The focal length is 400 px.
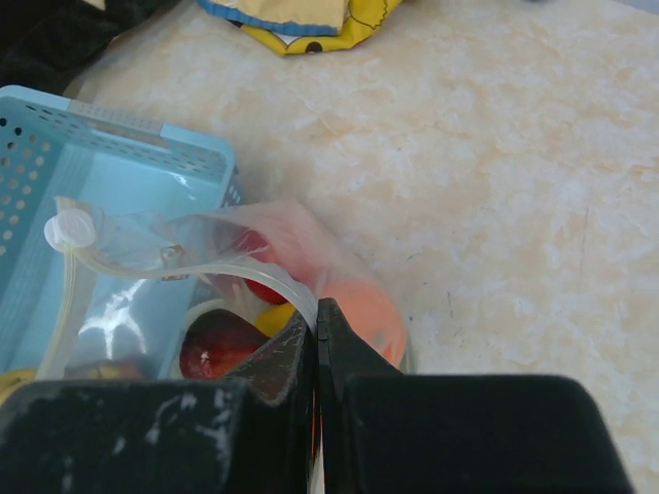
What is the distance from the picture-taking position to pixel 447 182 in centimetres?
39.4

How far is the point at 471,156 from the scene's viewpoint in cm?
39.9

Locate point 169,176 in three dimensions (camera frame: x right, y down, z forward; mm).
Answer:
(-156, -72, 393)

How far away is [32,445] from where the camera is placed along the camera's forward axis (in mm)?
31

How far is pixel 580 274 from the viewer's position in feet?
1.24

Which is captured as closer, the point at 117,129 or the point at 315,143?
the point at 117,129

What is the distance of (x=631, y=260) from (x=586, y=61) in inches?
8.35

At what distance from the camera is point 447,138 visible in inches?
15.84

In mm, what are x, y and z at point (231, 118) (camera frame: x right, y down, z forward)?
(-99, -133, 406)

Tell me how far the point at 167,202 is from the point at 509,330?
0.34 metres

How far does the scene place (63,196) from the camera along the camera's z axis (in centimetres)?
39.1

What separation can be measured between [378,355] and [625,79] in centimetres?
48.1

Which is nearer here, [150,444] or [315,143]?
[150,444]

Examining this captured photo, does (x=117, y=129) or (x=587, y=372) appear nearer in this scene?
(x=117, y=129)

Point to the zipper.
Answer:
[195,270]

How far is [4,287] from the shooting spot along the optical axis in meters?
0.37

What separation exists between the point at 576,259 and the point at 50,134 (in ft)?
1.68

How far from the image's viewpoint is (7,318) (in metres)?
0.37
